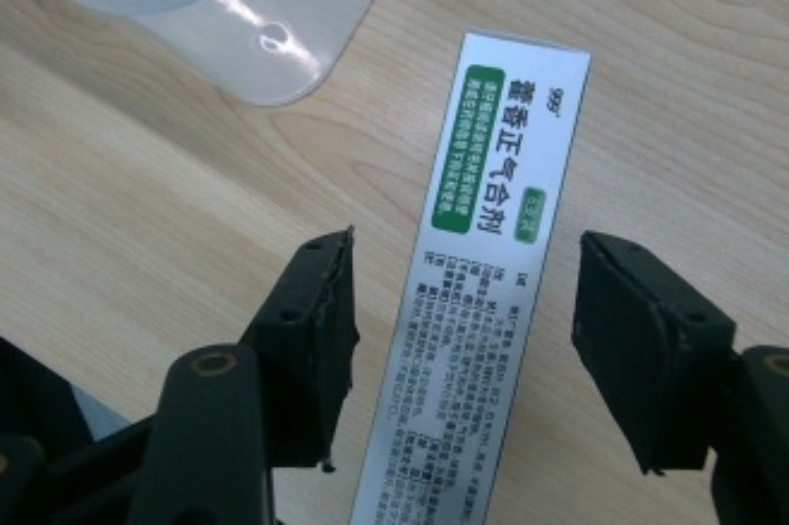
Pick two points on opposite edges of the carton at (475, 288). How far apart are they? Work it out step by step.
True size: about 2.6 cm
Edges: (409, 273), (535, 303)
Apparent size = sqrt((535 - 409)^2 + (303 - 273)^2) = 130 px
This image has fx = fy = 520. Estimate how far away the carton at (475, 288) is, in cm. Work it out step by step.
Depth = focal length * true size / apparent size = 520 * 2.6 / 130 = 10.4 cm
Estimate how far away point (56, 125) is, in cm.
21.5
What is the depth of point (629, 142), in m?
0.20
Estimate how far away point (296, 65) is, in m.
0.21
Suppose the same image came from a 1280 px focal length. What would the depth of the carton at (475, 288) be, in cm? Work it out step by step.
Depth = focal length * true size / apparent size = 1280 * 2.6 / 130 = 25.6 cm
